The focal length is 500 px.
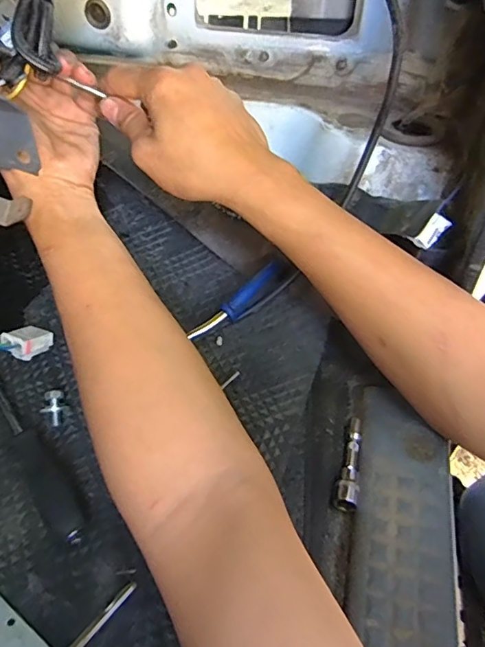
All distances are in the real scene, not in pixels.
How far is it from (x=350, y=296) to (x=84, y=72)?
254mm

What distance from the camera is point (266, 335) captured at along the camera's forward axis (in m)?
0.42

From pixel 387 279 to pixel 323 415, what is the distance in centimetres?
11.9

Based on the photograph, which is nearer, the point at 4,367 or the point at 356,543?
the point at 356,543

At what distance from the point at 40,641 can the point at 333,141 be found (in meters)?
0.43

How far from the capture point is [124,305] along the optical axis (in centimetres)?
33.3

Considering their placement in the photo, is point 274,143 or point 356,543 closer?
point 356,543

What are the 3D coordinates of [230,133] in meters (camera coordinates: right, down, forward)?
(-0.008, -0.132, 0.349)

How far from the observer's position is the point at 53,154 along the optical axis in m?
0.38

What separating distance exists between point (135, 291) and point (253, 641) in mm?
224

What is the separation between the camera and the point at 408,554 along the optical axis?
31.2 cm

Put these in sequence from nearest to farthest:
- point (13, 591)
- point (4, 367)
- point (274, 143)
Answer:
point (13, 591), point (4, 367), point (274, 143)

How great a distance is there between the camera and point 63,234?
0.36m

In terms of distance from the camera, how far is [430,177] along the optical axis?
0.43 meters

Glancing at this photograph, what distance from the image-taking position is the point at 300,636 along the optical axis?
19.2cm

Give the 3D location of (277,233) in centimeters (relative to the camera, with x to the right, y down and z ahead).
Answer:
(2.4, -6.2, 34.8)

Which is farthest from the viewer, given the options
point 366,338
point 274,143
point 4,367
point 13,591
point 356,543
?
point 274,143

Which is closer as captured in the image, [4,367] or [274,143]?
[4,367]

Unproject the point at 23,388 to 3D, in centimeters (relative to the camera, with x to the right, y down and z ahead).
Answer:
(-17.0, 5.0, 39.0)

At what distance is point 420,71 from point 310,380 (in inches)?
12.06

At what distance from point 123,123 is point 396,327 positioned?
0.814ft

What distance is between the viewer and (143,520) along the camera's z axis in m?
0.27

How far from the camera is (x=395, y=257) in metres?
0.34
